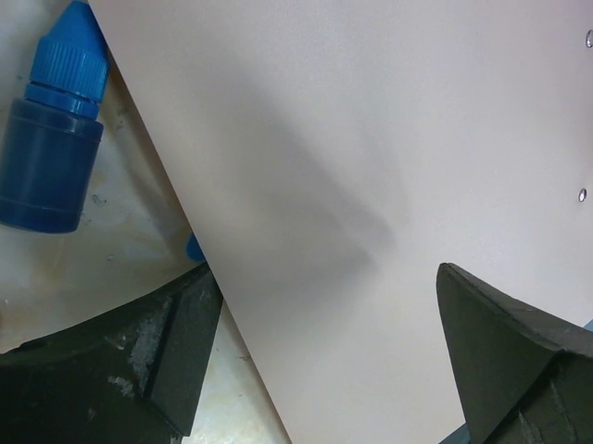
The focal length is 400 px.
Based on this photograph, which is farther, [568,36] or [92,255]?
[568,36]

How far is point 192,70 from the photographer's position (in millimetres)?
117

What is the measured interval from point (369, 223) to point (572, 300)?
192mm

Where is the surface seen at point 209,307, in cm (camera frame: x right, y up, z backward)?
(-2.9, -2.9, -13.8)

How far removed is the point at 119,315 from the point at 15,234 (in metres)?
0.050

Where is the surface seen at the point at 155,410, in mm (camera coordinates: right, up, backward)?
(-33, -44, -96)

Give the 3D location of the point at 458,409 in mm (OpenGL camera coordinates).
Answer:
(95, -111, -228)

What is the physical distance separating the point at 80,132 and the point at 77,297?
0.182 feet

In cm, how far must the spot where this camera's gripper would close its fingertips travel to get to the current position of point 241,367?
6.1

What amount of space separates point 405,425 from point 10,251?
0.194m

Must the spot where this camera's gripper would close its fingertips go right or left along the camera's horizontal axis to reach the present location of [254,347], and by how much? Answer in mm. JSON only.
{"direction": "left", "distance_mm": 27}

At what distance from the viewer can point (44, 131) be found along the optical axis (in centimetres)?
10.3

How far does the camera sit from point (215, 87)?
0.394 ft

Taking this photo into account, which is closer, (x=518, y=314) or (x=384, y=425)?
(x=518, y=314)

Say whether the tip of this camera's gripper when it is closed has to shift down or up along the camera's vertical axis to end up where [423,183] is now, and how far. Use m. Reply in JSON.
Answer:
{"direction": "up", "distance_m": 0.035}

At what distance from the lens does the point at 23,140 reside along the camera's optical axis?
0.335ft

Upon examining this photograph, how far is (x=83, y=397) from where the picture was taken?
6.9 centimetres

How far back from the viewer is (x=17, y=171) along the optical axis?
10.3 centimetres

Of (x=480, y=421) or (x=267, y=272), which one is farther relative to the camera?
(x=267, y=272)

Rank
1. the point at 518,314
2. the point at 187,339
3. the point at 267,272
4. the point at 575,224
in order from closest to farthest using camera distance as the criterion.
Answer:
the point at 518,314 < the point at 187,339 < the point at 267,272 < the point at 575,224

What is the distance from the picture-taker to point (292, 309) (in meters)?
0.156

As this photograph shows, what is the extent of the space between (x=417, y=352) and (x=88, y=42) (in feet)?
0.596

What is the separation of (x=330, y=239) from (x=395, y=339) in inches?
2.65

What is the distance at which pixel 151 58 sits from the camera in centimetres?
11.3

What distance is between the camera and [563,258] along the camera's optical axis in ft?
0.767

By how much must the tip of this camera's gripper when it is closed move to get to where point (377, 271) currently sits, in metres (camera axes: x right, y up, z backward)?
(0.023, -0.002, -0.019)

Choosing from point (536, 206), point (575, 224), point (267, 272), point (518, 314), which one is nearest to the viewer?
point (518, 314)
